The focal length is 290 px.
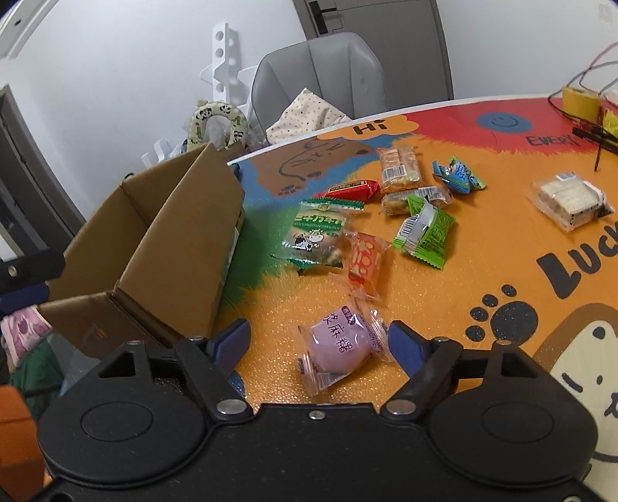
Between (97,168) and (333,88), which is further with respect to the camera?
(97,168)

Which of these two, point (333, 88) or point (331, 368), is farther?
point (333, 88)

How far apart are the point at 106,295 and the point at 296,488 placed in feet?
0.49

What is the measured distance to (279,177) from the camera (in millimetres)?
381

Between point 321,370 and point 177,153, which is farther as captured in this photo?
point 177,153

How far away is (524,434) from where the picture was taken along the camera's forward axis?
3.9 centimetres

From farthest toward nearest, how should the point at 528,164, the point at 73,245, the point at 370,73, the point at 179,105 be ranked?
the point at 179,105 > the point at 370,73 > the point at 528,164 > the point at 73,245

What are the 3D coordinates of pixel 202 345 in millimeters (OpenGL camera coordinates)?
(-41, -32, -93)

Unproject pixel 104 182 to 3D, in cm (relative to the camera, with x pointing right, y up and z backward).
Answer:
(-182.7, 62.2, -192.5)

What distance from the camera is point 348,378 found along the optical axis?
163 millimetres

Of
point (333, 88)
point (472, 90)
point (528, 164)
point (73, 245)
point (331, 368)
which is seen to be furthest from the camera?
point (472, 90)

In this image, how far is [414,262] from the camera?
210mm

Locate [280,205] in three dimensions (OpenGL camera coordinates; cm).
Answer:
(-4.3, 5.7, -32.6)

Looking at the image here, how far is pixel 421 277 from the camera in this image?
0.653 ft

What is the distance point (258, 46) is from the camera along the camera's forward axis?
139.6 cm

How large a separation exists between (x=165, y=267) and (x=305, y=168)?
10.01 inches

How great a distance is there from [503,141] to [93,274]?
511 mm

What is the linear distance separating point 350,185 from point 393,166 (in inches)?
1.90

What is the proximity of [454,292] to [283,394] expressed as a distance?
5.20 inches

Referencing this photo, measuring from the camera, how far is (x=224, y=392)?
0.06 m

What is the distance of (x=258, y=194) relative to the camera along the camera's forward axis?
0.36 m

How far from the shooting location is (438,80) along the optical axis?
154.3 cm

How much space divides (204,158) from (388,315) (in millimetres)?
207
